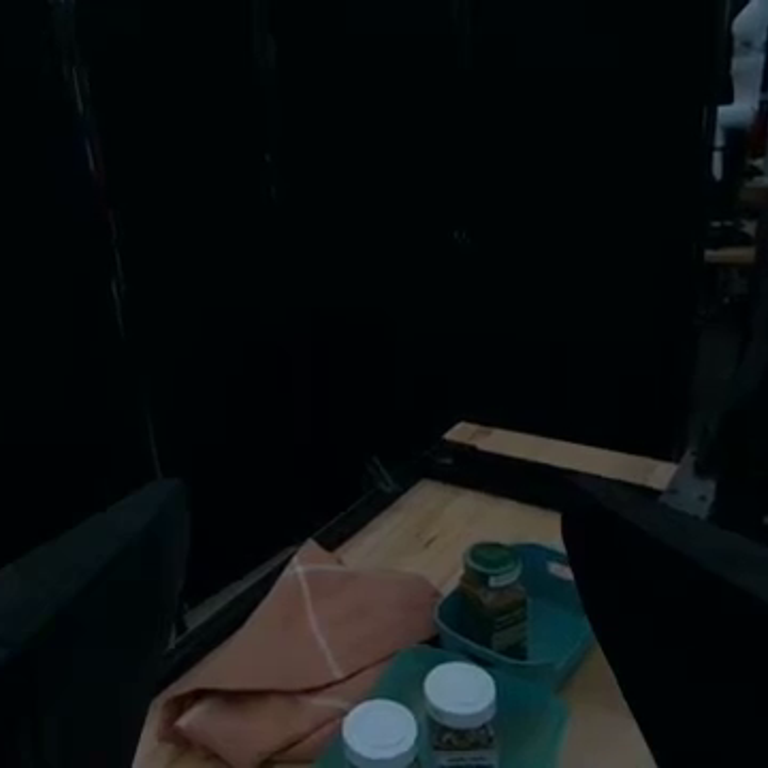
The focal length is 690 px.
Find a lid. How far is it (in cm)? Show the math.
Location: (380, 726)
Endpoints: (342, 733), (417, 733)
Size in pixels = 417 - 342 = 75 px
Physical size ≈ 4.4 cm
Distance = focal length · physical size / size in pixels = 690 · 4.4 / 75 = 40.5 cm
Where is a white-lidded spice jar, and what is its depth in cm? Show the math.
Location: (461, 685)
Endpoints: (428, 716), (494, 713)
Size in pixels = √((494 - 428)² + (716 - 713)²) = 66 px
Physical size ≈ 4.0 cm
Distance = focal length · physical size / size in pixels = 690 · 4.0 / 66 = 41.8 cm
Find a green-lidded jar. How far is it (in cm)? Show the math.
Location: (493, 587)
Endpoints: (466, 601), (525, 601)
Size in pixels = 525 - 466 = 59 px
Physical size ≈ 4.8 cm
Distance = focal length · physical size / size in pixels = 690 · 4.8 / 59 = 56.1 cm
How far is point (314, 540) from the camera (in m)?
0.765
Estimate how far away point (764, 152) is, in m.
2.318
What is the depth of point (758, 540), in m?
0.690
